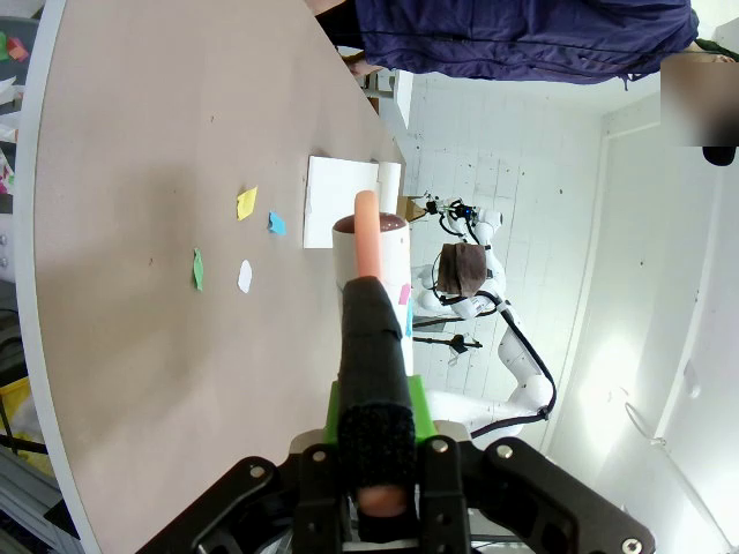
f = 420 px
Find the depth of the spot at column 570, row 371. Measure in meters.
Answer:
Depth: 4.12m.
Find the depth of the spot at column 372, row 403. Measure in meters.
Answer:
Depth: 0.10m.
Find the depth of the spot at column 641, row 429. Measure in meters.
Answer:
Depth: 2.47m.
